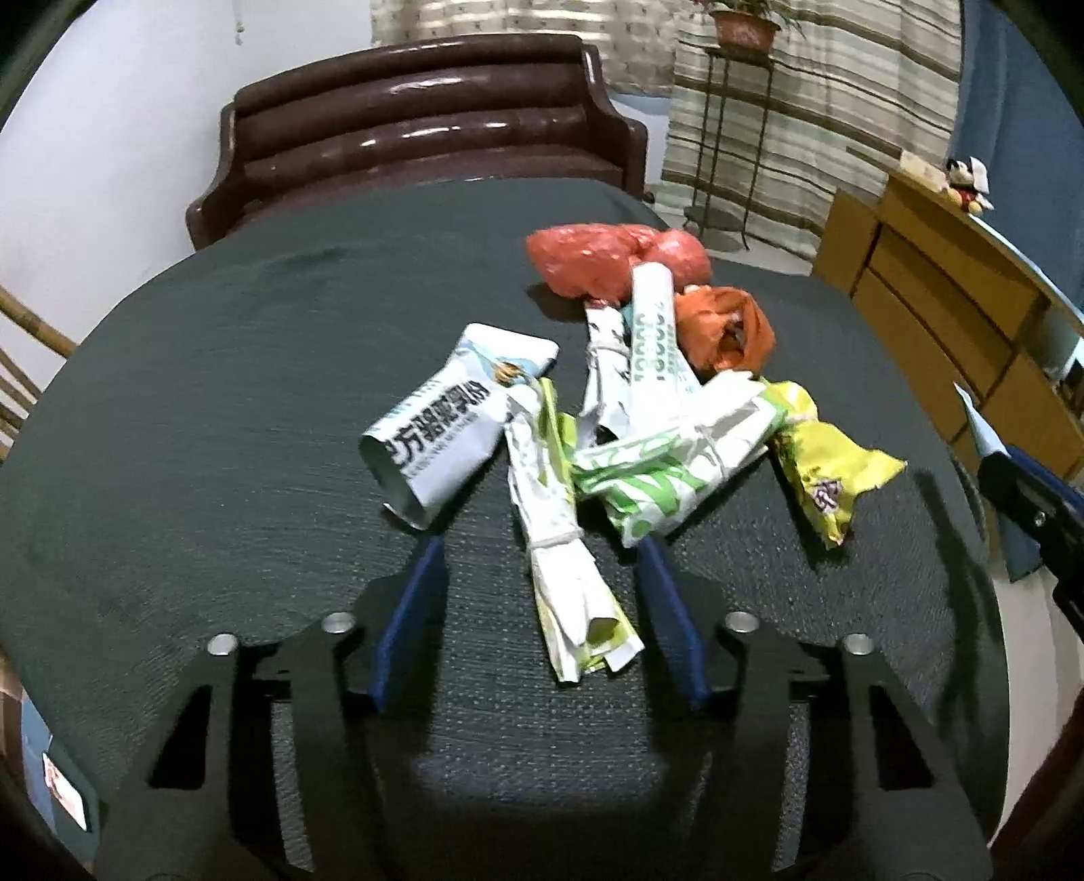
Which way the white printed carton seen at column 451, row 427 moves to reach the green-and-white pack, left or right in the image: right.
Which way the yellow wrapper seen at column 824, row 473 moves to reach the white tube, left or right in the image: left.
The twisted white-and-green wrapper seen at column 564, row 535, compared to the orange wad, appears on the left side in the image.
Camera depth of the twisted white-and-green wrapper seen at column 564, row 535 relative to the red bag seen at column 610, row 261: closer.
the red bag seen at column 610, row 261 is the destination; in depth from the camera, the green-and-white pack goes farther
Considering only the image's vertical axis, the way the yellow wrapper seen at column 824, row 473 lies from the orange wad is down.
